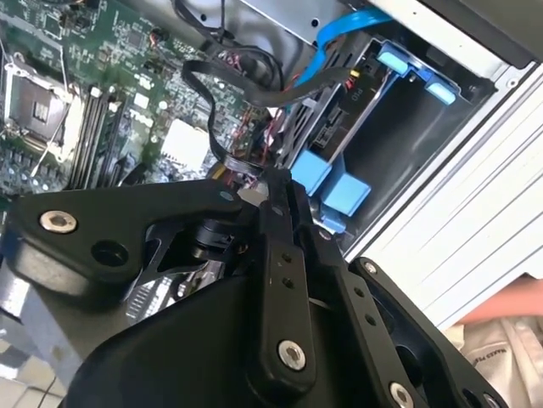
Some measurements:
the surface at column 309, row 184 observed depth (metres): 0.222
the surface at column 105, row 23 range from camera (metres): 0.316
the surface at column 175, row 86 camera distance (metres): 0.337
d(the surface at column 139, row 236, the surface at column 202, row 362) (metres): 0.033
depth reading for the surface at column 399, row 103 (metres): 0.275
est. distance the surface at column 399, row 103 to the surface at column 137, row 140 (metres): 0.272
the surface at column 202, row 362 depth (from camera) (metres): 0.065
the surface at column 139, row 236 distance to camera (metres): 0.080
